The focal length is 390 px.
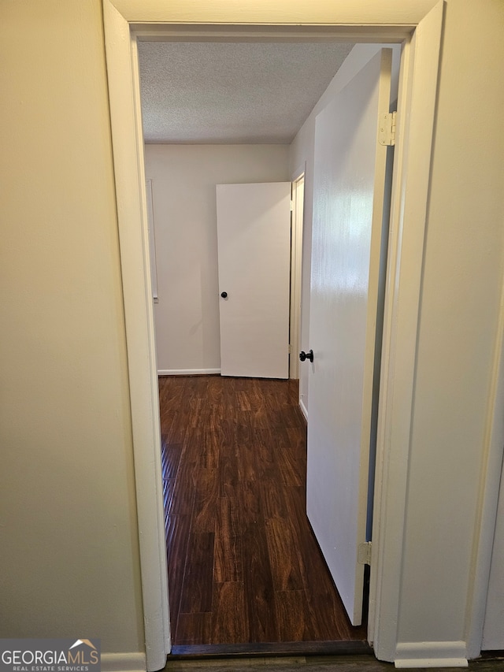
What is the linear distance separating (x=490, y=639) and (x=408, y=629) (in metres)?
0.30

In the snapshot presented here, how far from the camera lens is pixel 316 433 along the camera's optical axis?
1.90 meters

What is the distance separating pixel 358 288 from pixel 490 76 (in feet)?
2.18

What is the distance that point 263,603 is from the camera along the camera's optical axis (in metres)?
1.60

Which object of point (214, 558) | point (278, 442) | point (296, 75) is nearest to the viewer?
point (214, 558)

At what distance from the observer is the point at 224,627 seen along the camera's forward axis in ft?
4.92

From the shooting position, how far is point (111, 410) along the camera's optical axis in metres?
1.20

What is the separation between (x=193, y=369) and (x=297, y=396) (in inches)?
52.0

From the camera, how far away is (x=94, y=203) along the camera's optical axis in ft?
3.54

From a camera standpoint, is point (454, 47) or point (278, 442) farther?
point (278, 442)

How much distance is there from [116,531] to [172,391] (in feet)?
8.97

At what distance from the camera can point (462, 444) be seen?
49.4 inches

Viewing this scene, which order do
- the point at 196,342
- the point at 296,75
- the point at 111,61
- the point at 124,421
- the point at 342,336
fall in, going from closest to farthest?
the point at 111,61 < the point at 124,421 < the point at 342,336 < the point at 296,75 < the point at 196,342

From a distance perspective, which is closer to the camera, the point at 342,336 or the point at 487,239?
the point at 487,239

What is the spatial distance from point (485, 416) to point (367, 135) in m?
0.96

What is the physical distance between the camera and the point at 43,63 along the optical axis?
1.00 metres

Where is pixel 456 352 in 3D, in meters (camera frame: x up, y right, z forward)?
(-0.05, 0.62, 1.20)

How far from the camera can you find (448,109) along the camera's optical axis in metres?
1.06

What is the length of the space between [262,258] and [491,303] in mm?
2970

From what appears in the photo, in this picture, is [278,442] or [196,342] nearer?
[278,442]

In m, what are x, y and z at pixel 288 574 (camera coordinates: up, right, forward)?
(-1.06, 0.16, 1.75)

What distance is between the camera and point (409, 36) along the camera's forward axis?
3.43 ft

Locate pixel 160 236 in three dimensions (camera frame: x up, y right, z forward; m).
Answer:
(1.05, -0.98, 4.18)
